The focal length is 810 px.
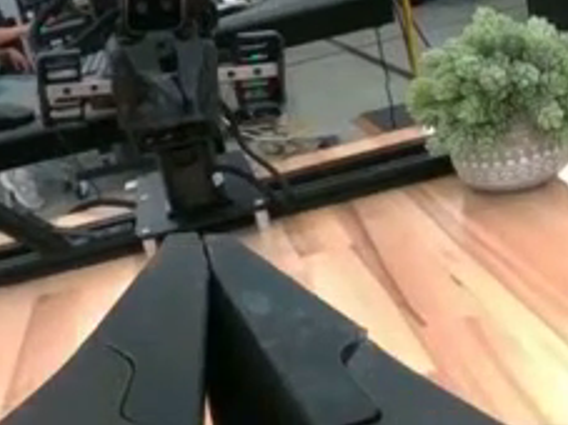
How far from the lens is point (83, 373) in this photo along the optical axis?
0.07 m

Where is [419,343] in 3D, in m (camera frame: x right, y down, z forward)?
(0.079, 0.079, 0.534)

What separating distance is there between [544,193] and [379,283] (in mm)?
191

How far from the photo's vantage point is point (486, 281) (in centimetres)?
59.3

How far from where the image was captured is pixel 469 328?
0.54 m

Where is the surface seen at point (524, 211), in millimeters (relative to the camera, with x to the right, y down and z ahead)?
(186, -4, 695)

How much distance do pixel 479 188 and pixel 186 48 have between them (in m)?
0.30

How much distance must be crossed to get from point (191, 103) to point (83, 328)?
0.20m

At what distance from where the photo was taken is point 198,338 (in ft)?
0.25

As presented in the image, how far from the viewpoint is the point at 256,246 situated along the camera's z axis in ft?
2.41

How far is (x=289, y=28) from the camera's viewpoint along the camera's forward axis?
1.18 metres

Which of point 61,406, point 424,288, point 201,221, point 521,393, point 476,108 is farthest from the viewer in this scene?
point 201,221

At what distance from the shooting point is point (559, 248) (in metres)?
0.62

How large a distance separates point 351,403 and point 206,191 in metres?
0.71

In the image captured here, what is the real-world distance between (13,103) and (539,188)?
0.84 m

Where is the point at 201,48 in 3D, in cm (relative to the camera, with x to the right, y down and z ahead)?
(-6.1, -12.1, 59.0)

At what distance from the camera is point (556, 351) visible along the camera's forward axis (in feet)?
1.65

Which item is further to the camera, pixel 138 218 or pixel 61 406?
pixel 138 218

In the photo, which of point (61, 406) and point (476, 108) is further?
point (476, 108)

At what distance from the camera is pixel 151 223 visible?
76.8 cm

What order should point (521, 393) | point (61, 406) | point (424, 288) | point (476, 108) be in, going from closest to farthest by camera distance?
1. point (61, 406)
2. point (521, 393)
3. point (424, 288)
4. point (476, 108)

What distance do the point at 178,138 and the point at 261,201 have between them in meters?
0.10

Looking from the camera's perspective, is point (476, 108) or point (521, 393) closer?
point (521, 393)
